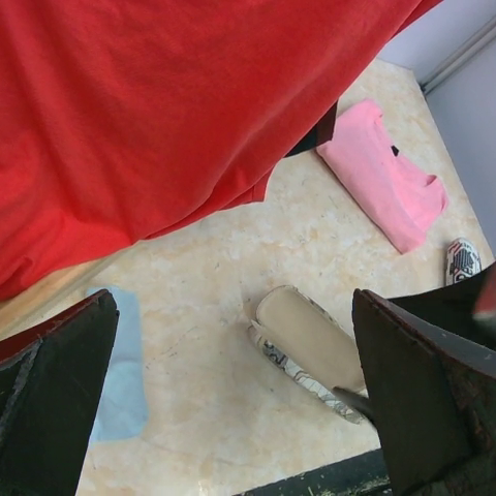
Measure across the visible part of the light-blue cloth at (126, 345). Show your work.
Real size ≈ 13.2 cm
Opposite edges: (118, 439), (132, 294)
Size in pixels = sqrt((132 - 118)^2 + (439 - 294)^2) = 146 px
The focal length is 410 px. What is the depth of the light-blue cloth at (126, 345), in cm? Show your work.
Distance from the camera = focal length * real size / size in pixels = 410 * 13.2 / 146 = 37.1 cm
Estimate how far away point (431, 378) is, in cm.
8.9
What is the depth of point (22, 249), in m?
0.323
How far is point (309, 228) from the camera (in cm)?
55.9
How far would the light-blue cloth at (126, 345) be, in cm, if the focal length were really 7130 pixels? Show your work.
Distance from the camera = focal length * real size / size in pixels = 7130 * 13.2 / 146 = 644.6 cm
